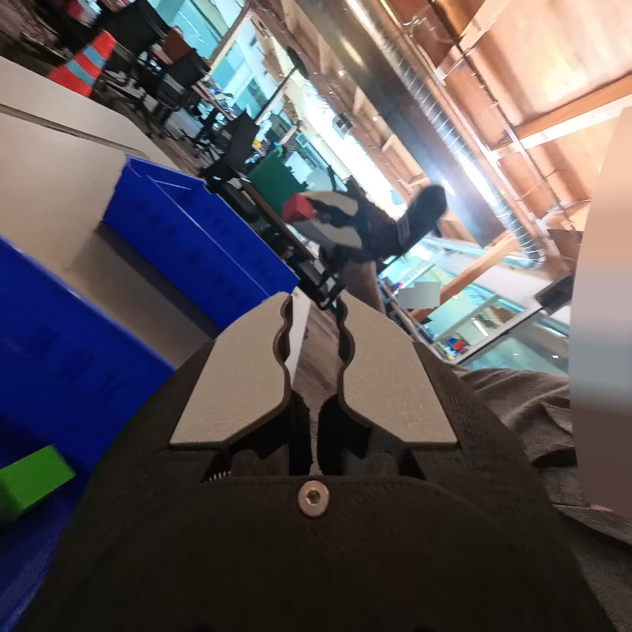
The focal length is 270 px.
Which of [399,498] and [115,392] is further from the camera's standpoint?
[115,392]

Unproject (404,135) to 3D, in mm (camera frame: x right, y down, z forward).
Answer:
(1278, -2616, 3849)

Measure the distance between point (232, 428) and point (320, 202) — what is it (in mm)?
305

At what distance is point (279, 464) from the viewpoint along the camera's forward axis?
160 mm

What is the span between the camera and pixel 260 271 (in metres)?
0.579

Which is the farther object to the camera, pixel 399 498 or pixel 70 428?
pixel 70 428

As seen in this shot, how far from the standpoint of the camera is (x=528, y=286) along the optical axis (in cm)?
440.3

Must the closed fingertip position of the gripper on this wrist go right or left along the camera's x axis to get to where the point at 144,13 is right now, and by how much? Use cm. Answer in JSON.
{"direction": "left", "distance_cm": 125.7}

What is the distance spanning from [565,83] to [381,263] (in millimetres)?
2623

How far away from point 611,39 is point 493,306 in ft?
11.987

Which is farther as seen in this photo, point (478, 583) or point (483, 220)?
point (483, 220)

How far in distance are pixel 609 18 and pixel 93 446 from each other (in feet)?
12.523

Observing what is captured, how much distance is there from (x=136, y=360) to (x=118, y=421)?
0.048 meters

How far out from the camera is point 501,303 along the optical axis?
15.852 ft

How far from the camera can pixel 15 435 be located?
6.79 inches

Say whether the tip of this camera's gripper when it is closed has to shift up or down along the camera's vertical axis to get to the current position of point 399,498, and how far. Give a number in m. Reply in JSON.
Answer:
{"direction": "down", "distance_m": 0.044}

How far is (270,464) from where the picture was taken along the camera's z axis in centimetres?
16.4

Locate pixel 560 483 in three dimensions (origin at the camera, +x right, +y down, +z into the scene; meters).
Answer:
(0.238, 0.164, 0.259)

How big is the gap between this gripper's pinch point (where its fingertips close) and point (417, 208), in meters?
0.240

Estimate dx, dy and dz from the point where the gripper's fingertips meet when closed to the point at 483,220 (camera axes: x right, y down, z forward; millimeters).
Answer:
(2560, -1454, 3903)

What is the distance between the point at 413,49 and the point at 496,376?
420.1cm

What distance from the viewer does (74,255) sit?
30.6cm

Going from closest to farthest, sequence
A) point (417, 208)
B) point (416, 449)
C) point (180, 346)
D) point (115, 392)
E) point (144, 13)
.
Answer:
point (416, 449) → point (115, 392) → point (417, 208) → point (180, 346) → point (144, 13)

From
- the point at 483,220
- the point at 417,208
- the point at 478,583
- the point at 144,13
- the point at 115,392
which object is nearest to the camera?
the point at 478,583

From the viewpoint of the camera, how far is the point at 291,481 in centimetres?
5.2

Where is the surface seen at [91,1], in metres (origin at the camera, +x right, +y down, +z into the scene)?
(-2.298, -3.213, 2.712)

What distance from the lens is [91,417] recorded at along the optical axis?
7.00 inches
